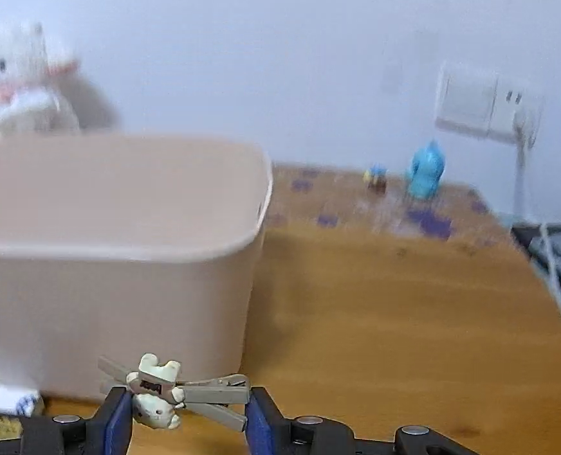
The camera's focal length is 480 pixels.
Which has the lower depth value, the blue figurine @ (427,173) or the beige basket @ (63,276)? beige basket
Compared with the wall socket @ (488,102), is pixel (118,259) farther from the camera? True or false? False
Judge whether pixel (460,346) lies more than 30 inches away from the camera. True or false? False
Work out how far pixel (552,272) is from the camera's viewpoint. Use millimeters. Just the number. 566
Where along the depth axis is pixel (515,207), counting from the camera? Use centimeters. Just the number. 74.8
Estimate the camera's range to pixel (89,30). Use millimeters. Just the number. 617
